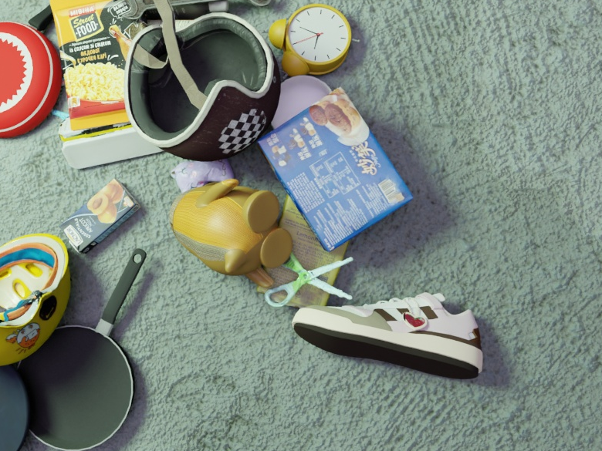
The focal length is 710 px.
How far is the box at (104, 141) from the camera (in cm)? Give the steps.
Edge pixels: (68, 165), (158, 147)
True size ≈ 15.7 cm
Size in the image = √((158 - 68)² + (165 - 147)²) = 92 px
Distance from the camera = focal length × true size / size in the image = 710 × 15.7 / 92 = 121.2 cm
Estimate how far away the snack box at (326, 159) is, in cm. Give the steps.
Edge pixels: (299, 113), (372, 225)
True size ≈ 20.8 cm
Size in the image = √((372 - 299)² + (225 - 113)²) = 134 px
Distance from the camera = focal length × true size / size in the image = 710 × 20.8 / 134 = 110.2 cm
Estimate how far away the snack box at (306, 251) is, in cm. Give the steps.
Edge pixels: (296, 206), (272, 299)
True size ≈ 15.7 cm
Size in the image = √((296 - 272)² + (299 - 206)²) = 96 px
Distance from the camera = focal length × true size / size in the image = 710 × 15.7 / 96 = 116.1 cm
